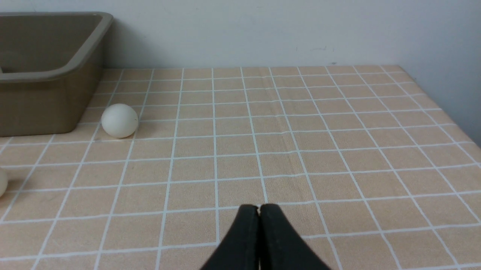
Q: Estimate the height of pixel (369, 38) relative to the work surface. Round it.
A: 0.05 m
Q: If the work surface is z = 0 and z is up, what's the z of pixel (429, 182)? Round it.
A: 0.00 m
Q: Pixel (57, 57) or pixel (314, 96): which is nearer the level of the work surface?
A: Pixel (314, 96)
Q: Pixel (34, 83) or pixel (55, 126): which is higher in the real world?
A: Pixel (34, 83)
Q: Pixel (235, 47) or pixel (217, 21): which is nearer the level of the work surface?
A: Pixel (235, 47)
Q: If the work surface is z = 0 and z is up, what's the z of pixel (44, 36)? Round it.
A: 0.06 m
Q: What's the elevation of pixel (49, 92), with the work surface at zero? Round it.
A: 0.07 m
